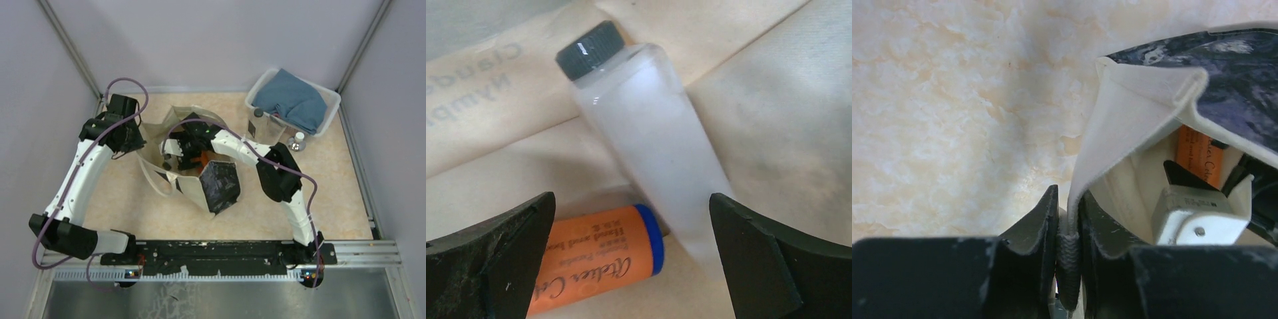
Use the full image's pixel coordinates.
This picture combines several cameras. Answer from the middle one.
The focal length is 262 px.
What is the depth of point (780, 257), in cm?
8.0
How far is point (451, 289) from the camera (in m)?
0.066
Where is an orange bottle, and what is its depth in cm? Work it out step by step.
Location: (592, 266)
Opposite edges: (576, 216), (600, 293)
Size in the image = √((600 − 576)² + (293 − 216)²) = 81 px
Physical size ≈ 5.0 cm
Distance from the camera = focal length × physical size ÷ size in the image = 262 × 5.0 ÷ 81 = 16.2 cm
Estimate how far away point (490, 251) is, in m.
0.083
